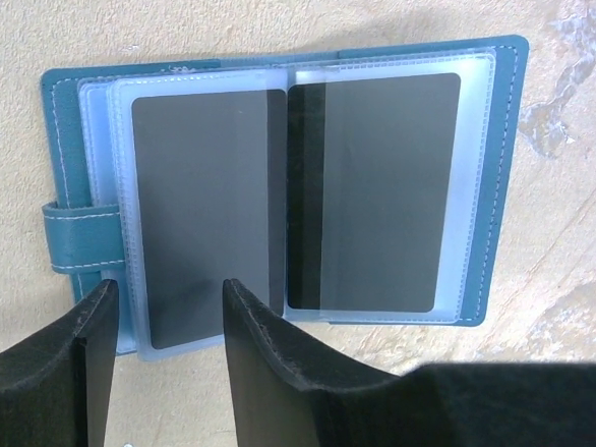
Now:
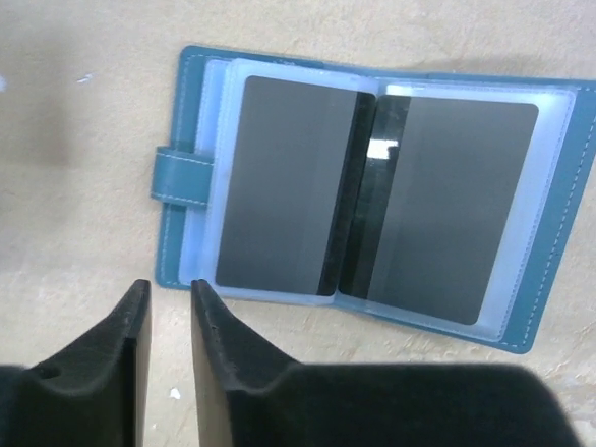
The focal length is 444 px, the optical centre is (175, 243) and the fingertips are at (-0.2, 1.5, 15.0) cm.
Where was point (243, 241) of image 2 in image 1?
[175, 295]
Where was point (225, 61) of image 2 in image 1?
[101, 84]
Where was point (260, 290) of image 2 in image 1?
[206, 338]
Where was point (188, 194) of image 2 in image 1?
[99, 257]
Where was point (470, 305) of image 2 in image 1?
[425, 292]
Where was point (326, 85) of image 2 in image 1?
[230, 90]
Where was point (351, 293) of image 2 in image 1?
[302, 306]
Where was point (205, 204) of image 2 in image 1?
[123, 261]
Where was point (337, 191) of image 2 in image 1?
[267, 207]
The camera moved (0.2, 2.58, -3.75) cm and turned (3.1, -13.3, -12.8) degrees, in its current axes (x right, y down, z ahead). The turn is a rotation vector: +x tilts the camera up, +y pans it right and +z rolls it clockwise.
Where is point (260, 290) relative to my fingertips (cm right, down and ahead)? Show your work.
Same point in image 1: (206, 338)
Lens distortion: small
Corrected for the turn = (206, 338) rotated by (-3.1, 13.3, 12.8) degrees = (287, 384)
Parallax in y = 384 − 290 = 94 px
Pixels from centre = 384 − 243 = 141 px
Depth = (focal length × move down − pixels from centre × move ahead) ÷ parallax = (444 × 2.58 − 141 × (-3.75)) ÷ 94 = (1145.52 − (-528.75)) ÷ 94 = 1674.27 ÷ 94 = 17.8 cm
Right of the camera = (x − centre x) × depth ÷ focal length = (260 − 175) × 17.8 ÷ 444 = 3.4 cm
Down from the camera = (y − centre y) × depth ÷ focal length = (290 − 243) × 17.8 ÷ 444 = 1.9 cm
From the fingertips = (right, down, depth) − fingertips = (3.4, 1.9, 17.8) − (-0.2, 1.5, 15.0) = (3.6, 0.4, 2.8) cm
Would closing now pinch that exact spot? no
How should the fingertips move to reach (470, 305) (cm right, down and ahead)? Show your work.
Same point in image 1: (425, 292)
Lens distortion: small
Corrected for the turn = (425, 292) rotated by (-3.1, 13.3, 12.8) degrees = (563, 406)
Parallax in y = 406 − 305 = 101 px
Pixels from centre = 406 − 243 = 163 px
Depth = (focal length × move down − pixels from centre × move ahead) ÷ parallax = (444 × 2.58 − 163 × (-3.75)) ÷ 101 = (1145.52 − (-611.25)) ÷ 101 = 1756.77 ÷ 101 = 17.4 cm
Right of the camera ≈ 11.7 cm
Down from the camera ≈ 2.5 cm
From the fingertips = (right, down, depth) − fingertips = (11.7, 2.5, 17.4) − (-0.2, 1.5, 15.0) = (11.9, 1.0, 2.4) cm
Would closing now pinch that exact spot? no
